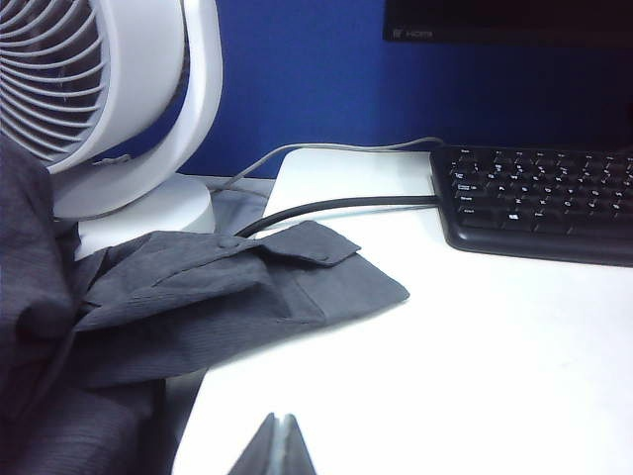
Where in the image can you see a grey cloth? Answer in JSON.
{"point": [228, 287]}
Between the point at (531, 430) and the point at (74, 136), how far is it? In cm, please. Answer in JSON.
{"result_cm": 30.4}
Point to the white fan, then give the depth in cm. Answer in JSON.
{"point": [130, 99], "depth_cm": 27.4}
